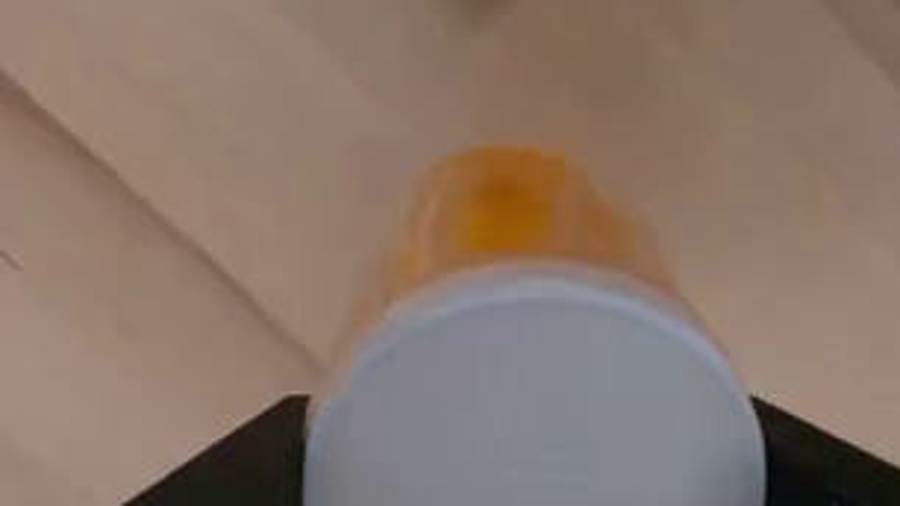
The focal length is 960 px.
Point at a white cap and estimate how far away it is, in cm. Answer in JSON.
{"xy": [530, 480], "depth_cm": 8.9}
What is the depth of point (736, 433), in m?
0.09
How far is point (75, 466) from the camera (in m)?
0.21
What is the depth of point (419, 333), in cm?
8.6
